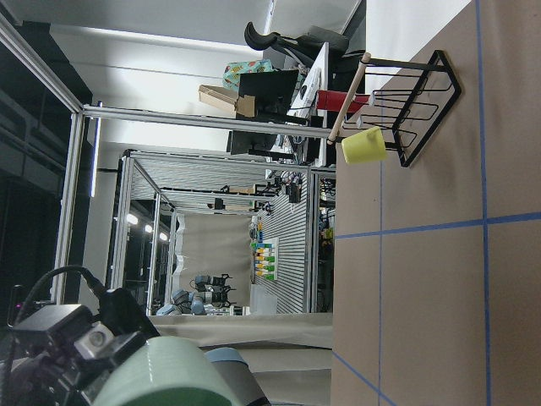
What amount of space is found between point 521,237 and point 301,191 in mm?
1710

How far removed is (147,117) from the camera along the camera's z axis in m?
1.444

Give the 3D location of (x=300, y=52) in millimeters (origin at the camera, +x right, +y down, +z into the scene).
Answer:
(199, -1003, 2614)

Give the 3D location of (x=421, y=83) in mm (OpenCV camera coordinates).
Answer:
(329, -258, 850)

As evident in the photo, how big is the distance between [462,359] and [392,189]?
0.430m

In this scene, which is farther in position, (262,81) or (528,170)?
(262,81)

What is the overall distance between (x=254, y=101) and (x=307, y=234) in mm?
809

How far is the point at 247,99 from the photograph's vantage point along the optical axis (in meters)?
2.200

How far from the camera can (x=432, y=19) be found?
40.50 inches

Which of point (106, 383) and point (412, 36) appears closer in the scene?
point (106, 383)

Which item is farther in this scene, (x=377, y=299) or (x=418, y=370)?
(x=377, y=299)

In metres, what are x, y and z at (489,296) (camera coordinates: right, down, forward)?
(0.343, 0.149, 0.610)

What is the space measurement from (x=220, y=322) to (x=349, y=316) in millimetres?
867

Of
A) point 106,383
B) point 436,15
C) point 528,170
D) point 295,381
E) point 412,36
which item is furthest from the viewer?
point 295,381

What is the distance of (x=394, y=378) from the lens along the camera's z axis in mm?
909

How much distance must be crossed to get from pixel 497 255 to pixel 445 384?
0.915 ft

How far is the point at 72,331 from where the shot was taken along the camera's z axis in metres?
0.297

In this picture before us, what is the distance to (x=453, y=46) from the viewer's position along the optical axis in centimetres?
74.4

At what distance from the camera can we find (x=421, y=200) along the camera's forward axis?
83.2cm

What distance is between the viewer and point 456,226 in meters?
0.703

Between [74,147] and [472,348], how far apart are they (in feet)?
4.100

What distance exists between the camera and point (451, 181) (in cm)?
72.9

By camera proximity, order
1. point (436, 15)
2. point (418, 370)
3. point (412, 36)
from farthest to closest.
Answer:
point (412, 36) → point (436, 15) → point (418, 370)
